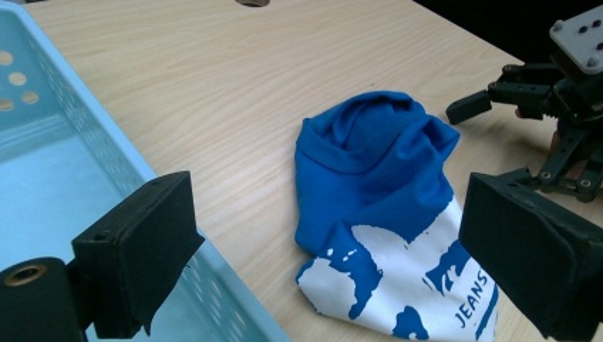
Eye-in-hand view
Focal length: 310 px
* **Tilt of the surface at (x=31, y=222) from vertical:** 89 deg
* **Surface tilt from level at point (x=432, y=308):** 45 deg
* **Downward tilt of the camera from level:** 51 deg
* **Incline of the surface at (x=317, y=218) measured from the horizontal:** 17 deg
